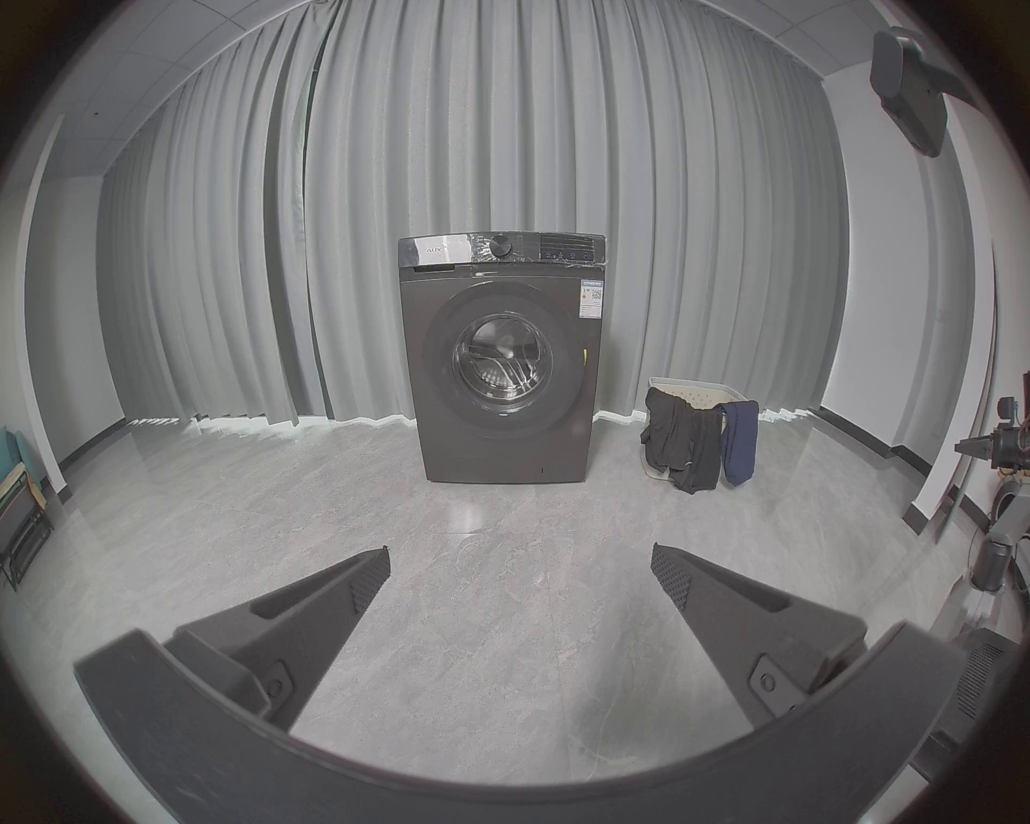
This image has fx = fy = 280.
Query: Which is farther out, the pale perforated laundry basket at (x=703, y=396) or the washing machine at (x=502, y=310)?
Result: Out of the pale perforated laundry basket at (x=703, y=396) and the washing machine at (x=502, y=310), the one further from the camera is the pale perforated laundry basket.
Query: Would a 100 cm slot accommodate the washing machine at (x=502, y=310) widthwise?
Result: yes
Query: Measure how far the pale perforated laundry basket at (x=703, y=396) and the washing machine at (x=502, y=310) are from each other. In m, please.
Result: In the real scene, the pale perforated laundry basket at (x=703, y=396) and the washing machine at (x=502, y=310) are separated by 0.926 m, point to point.
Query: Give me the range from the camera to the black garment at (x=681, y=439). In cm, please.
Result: From where the picture was taken, the black garment at (x=681, y=439) is about 86.4 cm away.
